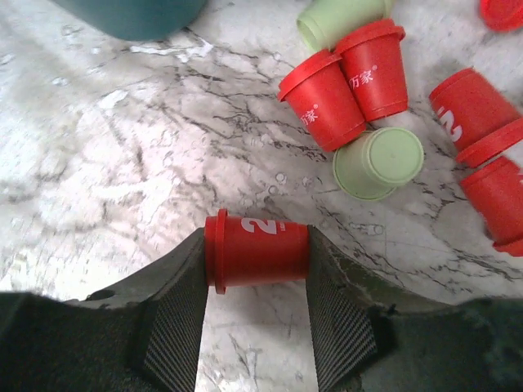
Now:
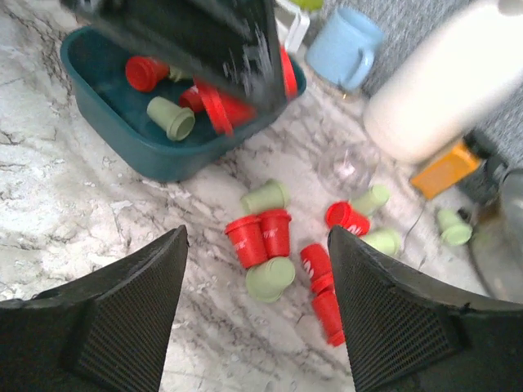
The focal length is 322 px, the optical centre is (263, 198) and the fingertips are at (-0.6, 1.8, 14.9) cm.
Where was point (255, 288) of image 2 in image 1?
[351, 182]
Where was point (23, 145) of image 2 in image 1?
out of view
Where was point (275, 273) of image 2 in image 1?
[383, 158]
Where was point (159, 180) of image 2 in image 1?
[155, 38]
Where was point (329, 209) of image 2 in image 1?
out of view
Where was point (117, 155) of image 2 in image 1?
[80, 18]
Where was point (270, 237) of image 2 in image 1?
[366, 84]
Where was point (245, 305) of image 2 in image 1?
[339, 210]
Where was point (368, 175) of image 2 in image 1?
out of view
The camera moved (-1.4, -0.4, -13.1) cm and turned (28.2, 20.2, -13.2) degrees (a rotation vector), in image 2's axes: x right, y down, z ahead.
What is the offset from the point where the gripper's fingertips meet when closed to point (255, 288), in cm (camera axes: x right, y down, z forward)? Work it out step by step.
Match in image 1: (351, 182)
Lens distortion: small
Corrected for the turn = (351, 182) rotated by (-28.2, -20.2, 13.2) degrees = (219, 358)
Disparity in y = 358 - 288 = 70 px
Pixels from centre = 358 - 198 = 160 px
Depth = (focal length * move down - pixels from centre * move ahead) / disparity = (322 * (-0.4) - 160 * (-13.1)) / 70 = (-128.8 - (-2096)) / 70 = 1967.2 / 70 = 28.1 cm
Right of the camera = (x - centre x) * depth / focal length = (255 - 263) * 28.1 / 322 = -0.7 cm
Down from the camera = (y - centre y) * depth / focal length = (288 - 198) * 28.1 / 322 = 7.9 cm
Offset = (right, down, depth) - fingertips = (-0.7, 7.9, 28.1) - (-0.6, 1.8, 14.9) = (-0.1, 6.1, 13.2) cm
Would closing now pinch that exact spot? no
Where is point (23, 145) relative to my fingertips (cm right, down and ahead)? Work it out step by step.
Match in image 1: out of view, so can't triangulate
Estimated depth ≈ 27.5 cm
Right of the camera ≈ -20.8 cm
Down from the camera ≈ -4.5 cm
Offset = (right, down, depth) - fingertips = (-20.8, -4.5, 27.5) - (-0.6, 1.8, 14.9) = (-20.2, -6.3, 12.6) cm
Would closing now pinch that exact spot? no
